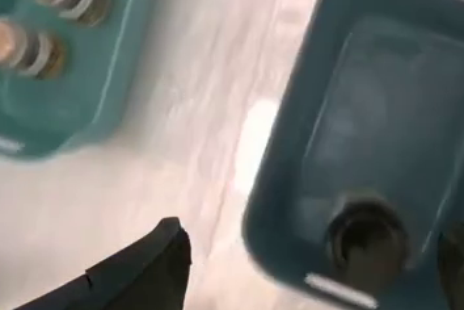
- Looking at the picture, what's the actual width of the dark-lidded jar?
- Maybe 4.1 cm.
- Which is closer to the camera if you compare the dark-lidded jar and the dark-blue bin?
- The dark-lidded jar is closest.
